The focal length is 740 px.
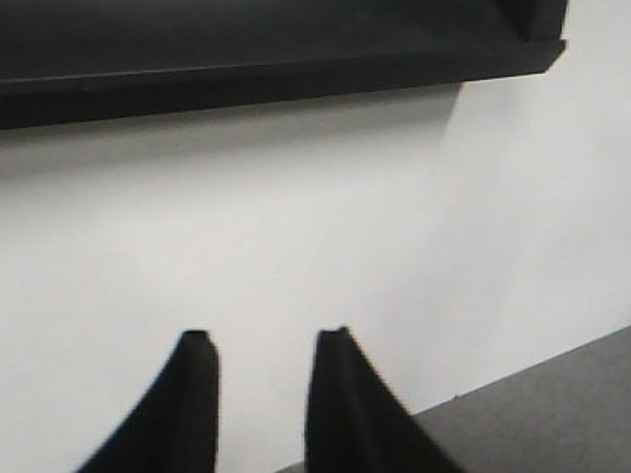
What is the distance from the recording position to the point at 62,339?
0.422 m

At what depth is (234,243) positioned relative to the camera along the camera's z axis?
0.469m

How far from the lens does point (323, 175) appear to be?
49.3 centimetres

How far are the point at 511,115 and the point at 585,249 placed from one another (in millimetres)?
189

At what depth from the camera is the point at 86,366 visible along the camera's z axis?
438mm

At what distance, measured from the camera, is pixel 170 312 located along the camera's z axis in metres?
0.460

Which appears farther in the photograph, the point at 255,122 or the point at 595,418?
the point at 595,418

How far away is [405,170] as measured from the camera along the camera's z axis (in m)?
0.536

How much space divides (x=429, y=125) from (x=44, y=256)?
0.282 meters

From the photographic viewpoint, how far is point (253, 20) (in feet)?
1.185

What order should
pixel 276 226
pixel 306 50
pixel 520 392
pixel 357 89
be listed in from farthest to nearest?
pixel 520 392 > pixel 276 226 > pixel 357 89 > pixel 306 50

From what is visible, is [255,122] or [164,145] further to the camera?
[255,122]

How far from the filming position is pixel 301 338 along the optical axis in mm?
535

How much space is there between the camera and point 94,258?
0.415 metres

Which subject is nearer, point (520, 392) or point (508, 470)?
point (508, 470)

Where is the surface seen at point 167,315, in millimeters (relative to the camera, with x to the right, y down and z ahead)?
(-91, 49, 459)

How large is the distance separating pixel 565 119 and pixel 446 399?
25.5 centimetres

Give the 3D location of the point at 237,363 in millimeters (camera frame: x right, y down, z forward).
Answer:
(-53, 85, 508)

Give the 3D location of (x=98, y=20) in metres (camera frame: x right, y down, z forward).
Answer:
(-0.096, -0.095, 0.317)

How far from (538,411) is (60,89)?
0.505 metres

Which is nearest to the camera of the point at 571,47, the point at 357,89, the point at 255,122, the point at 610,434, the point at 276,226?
the point at 357,89

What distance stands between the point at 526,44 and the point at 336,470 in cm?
40.9

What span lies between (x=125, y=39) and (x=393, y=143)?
0.244 m
